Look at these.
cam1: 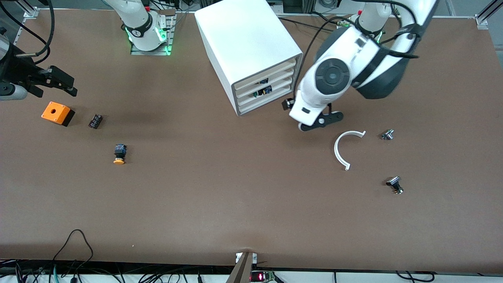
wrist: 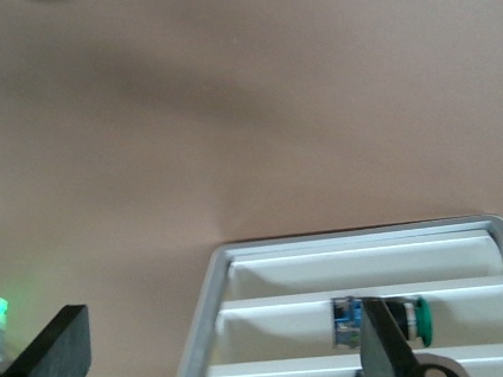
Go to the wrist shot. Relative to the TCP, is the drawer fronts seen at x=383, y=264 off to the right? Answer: yes
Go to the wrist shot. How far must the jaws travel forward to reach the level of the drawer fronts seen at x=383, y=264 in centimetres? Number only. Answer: 27
